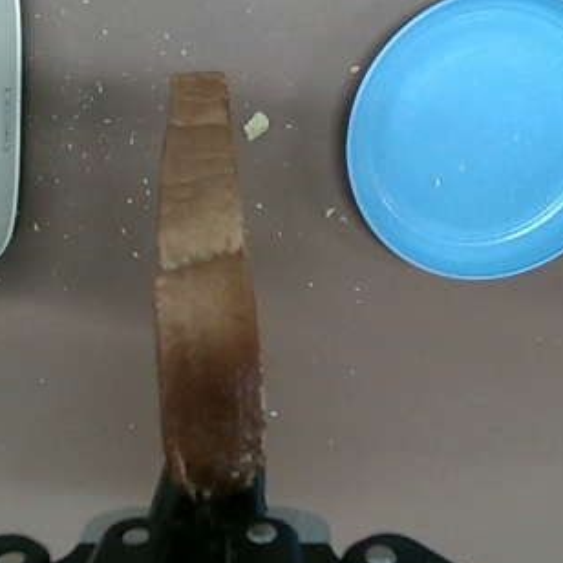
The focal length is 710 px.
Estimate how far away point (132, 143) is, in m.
0.474
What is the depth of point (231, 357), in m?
0.128
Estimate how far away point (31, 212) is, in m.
0.484
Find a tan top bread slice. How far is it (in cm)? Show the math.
Position in the image: (207, 322)
Edges: (157, 289), (252, 283)
Size in the image = √((252 − 157)² + (289 − 283)²) = 95 px
Actual size ≈ 1.8 cm
Distance = focal length × actual size / size in the image = 710 × 1.8 / 95 = 13.5 cm
